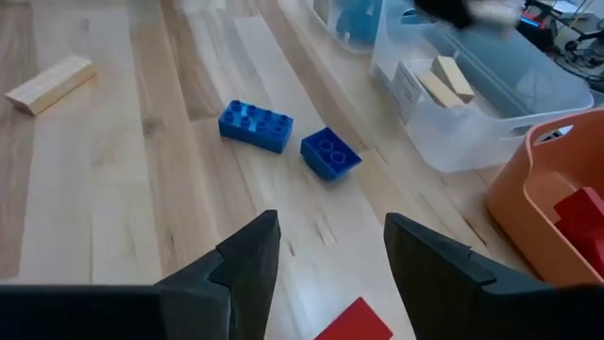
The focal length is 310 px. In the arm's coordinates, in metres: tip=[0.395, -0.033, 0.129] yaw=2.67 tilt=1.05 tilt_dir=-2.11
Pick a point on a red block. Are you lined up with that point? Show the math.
Red block: at (357, 325)
Spot straight below the gripper: (302, 320)
Gap right in the picture ≈ 0.034 m
Gap up in the picture ≈ -0.006 m
Picture right, in the arm's axes = (cos(yaw), sin(yaw)) = (cos(2.67), sin(2.67)) = (-0.891, 0.454)
Picture up, in the arm's axes = (-sin(yaw), cos(yaw)) = (-0.454, -0.891)
Move = gap right × picture right + gap up × picture up = 0.034 × (-0.891, 0.454) + (-0.006) × (-0.454, -0.891) = (-0.028, 0.021) m
New position = tip + move = (0.395, -0.033) + (-0.028, 0.021) = (0.367, -0.012) m
Length of the move = √((-0.028)² + 0.021²) = 0.035 m
Lined up (within 0.02 m)? 0.035 ≥ 0.02, so no
